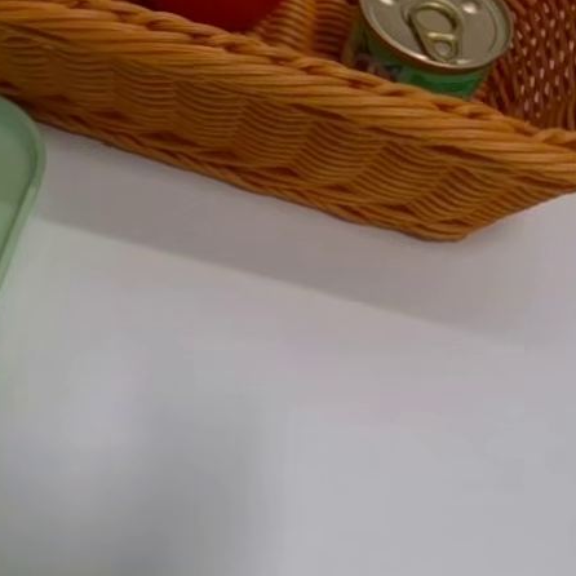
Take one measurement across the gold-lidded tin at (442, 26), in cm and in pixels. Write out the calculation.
Real size ≈ 6.4 cm
Opposite edges: (359, 4), (508, 45)
Size in the image = √((508 − 359)² + (45 − 4)²) = 155 px
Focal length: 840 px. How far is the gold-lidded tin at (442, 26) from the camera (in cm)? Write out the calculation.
Distance from the camera = focal length × real size / size in the image = 840 × 6.4 / 155 = 34.7 cm
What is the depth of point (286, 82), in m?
0.257
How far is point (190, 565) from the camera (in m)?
0.265
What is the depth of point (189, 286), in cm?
31.8
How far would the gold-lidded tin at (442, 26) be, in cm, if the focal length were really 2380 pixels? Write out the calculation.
Distance from the camera = focal length × real size / size in the image = 2380 × 6.4 / 155 = 98.3 cm
